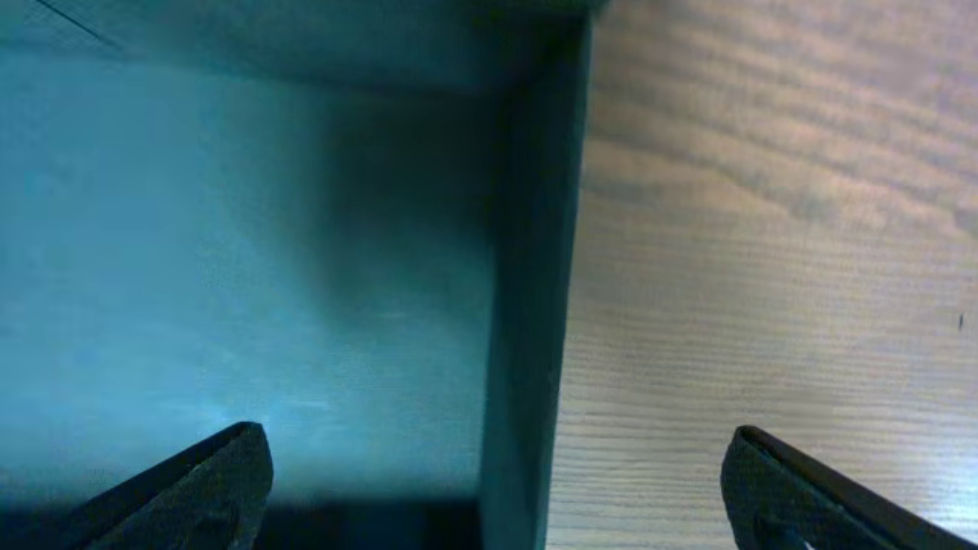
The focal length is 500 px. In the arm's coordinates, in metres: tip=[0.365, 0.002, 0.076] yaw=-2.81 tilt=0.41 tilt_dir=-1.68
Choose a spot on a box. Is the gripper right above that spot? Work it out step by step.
Box: pixel (291, 162)
Going straight down, the gripper lands at: (445, 348)
Offset right in the image: about -0.051 m
Offset up in the image: about 0.064 m
Image right, in the arm's axes = (cos(yaw), sin(yaw)) = (cos(-2.81), sin(-2.81)) = (-0.946, -0.326)
Image up, in the arm's axes = (-sin(yaw), cos(yaw)) = (0.326, -0.946)
Move = offset right * image right + offset up * image up = -0.051 * (-0.946, -0.326) + 0.064 * (0.326, -0.946) = (0.069, -0.044) m
Target = tip + move = (0.365, 0.002) + (0.069, -0.044) = (0.434, -0.042) m
Distance to move = sqrt(0.069^2 + (-0.044)^2) = 0.082 m
Lined up (within 0.02 m)? 0.082 >= 0.02, so no
